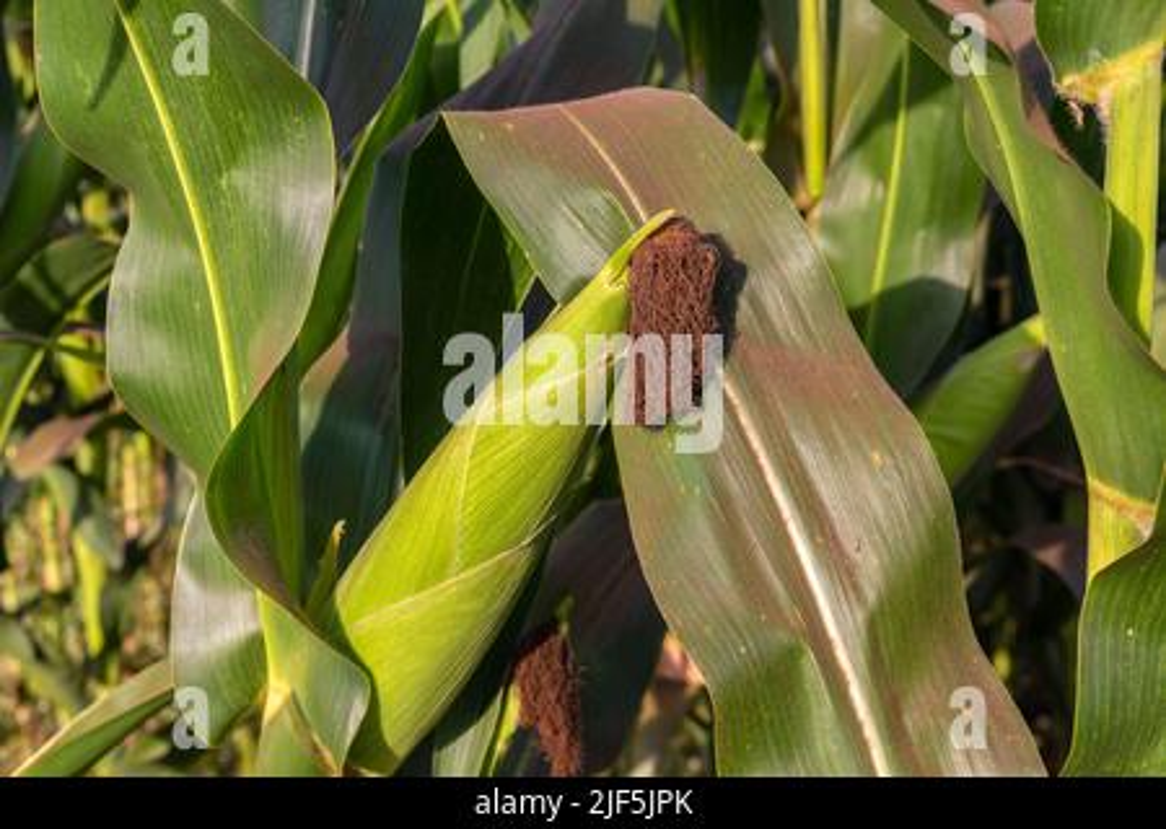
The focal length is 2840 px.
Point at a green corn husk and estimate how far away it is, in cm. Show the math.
Position in the image: (470, 529)
Opposite edges: (356, 762), (662, 213)
Size in the image = √((662 − 356)² + (762 − 213)²) = 629 px
Physical size ≈ 24.4 cm
Distance = focal length × physical size / size in the image = 2840 × 24.4 / 629 = 110.2 cm
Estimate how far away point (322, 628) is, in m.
1.143
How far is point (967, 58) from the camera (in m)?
1.069
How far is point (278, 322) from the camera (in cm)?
110.7
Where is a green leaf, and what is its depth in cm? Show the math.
Position in the image: (783, 470)
Opposite edges: (597, 102), (918, 770)
Size in the image = √((918 − 597)² + (770 − 102)²) = 741 px
Physical size ≈ 27.0 cm
Distance = focal length × physical size / size in the image = 2840 × 27.0 / 741 = 103.5 cm
